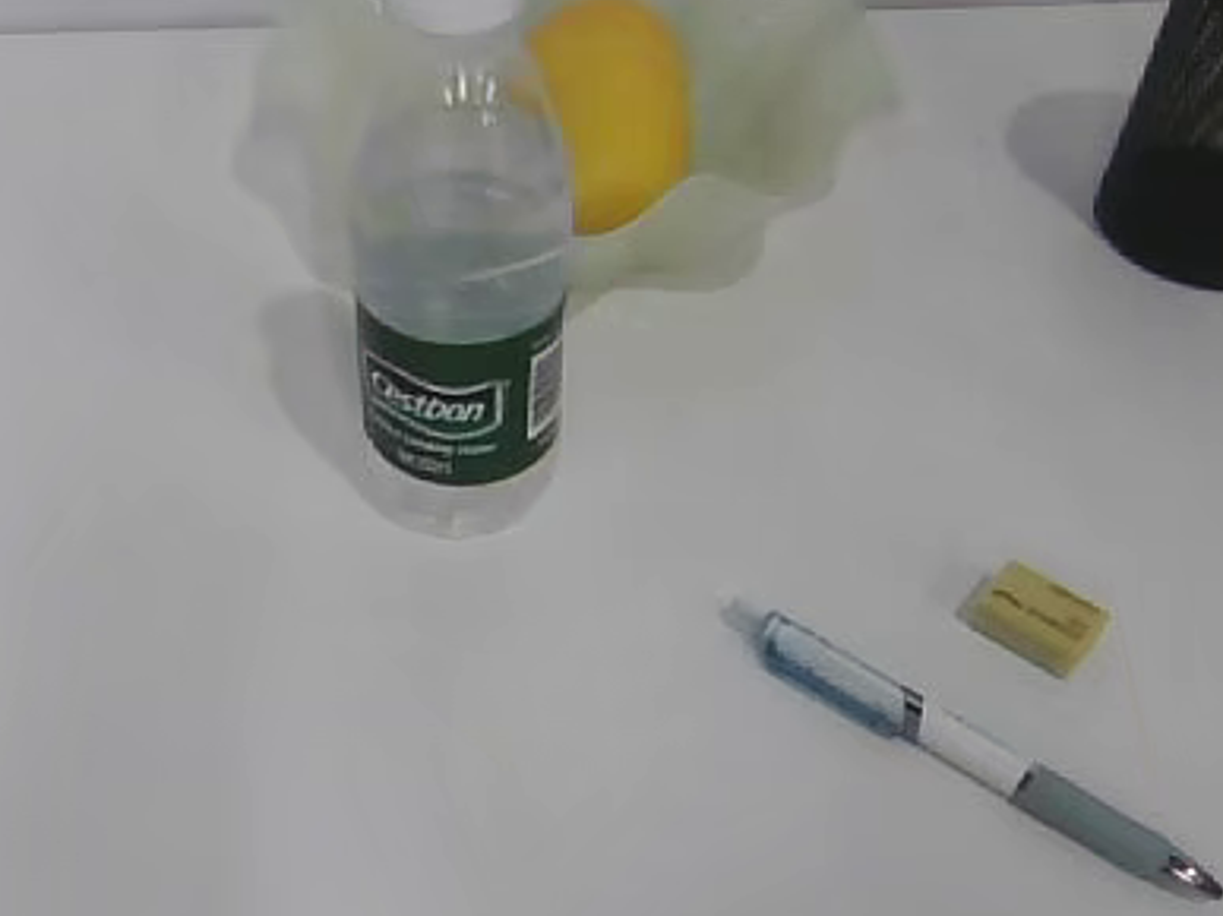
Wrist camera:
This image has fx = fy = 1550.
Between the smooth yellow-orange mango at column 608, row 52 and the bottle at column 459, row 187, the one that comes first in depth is the bottle.
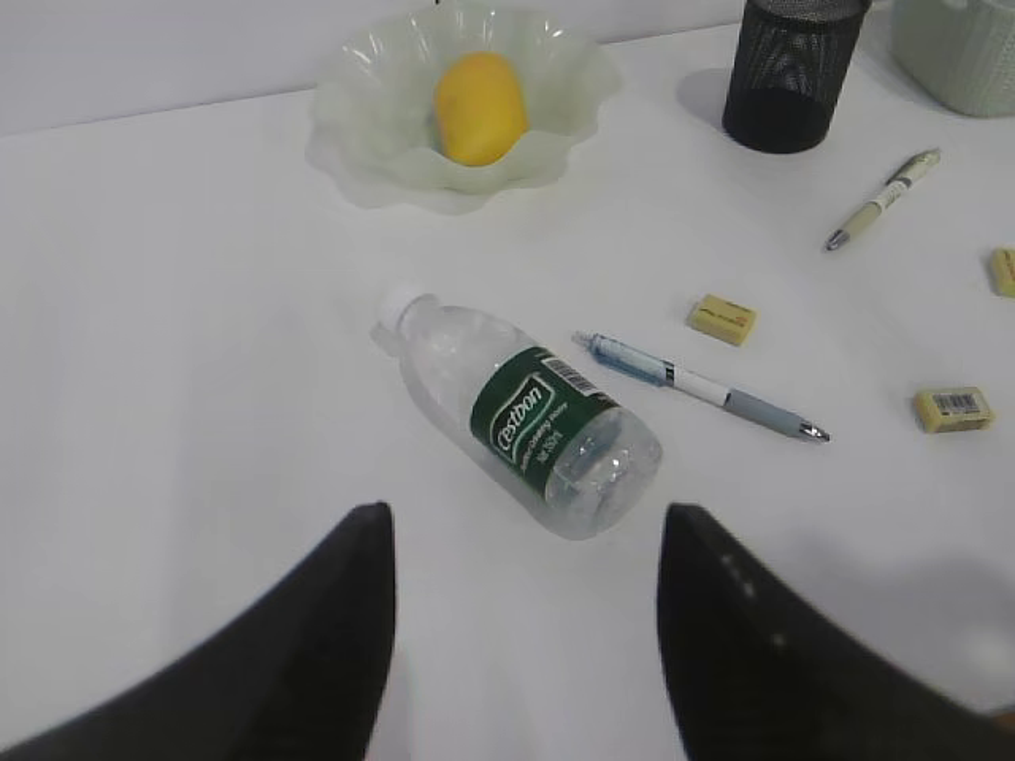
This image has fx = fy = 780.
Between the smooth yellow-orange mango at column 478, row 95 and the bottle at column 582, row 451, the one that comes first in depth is the bottle.
